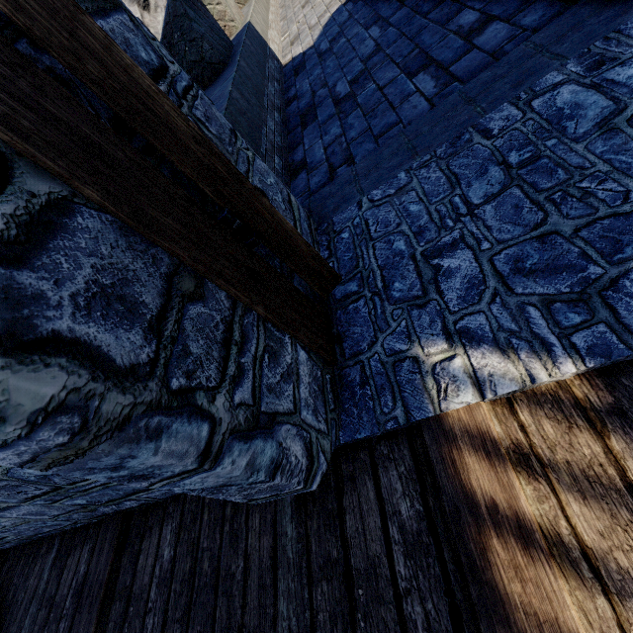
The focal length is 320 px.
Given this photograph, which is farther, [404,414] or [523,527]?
[404,414]

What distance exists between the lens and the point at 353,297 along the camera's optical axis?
7.48 feet

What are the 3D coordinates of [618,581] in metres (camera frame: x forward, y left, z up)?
(1.01, -0.97, -0.85)

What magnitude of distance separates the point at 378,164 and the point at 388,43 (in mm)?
2659

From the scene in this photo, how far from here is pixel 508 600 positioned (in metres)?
1.11

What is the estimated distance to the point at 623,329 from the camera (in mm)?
1277

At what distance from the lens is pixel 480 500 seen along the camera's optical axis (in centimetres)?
129

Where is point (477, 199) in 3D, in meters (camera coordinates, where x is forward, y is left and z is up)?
(2.04, -1.04, 0.76)

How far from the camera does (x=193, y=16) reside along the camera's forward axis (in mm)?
4520

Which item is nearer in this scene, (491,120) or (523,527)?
(523,527)

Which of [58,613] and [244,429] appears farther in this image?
[58,613]

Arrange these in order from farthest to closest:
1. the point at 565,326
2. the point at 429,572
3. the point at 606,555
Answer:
1. the point at 565,326
2. the point at 429,572
3. the point at 606,555

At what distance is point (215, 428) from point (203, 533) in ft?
5.04

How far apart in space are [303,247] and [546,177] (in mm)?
1460

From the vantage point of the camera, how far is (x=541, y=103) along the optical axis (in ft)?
6.91

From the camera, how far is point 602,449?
118cm

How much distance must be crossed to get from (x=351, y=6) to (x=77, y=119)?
7.66m

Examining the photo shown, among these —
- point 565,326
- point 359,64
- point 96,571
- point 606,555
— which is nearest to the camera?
point 606,555

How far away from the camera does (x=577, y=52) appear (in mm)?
2121

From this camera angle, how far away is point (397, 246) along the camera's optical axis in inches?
89.2

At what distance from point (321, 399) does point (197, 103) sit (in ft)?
6.57

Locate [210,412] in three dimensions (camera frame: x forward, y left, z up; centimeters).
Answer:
(109, 37, -33)

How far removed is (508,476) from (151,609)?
7.81 feet
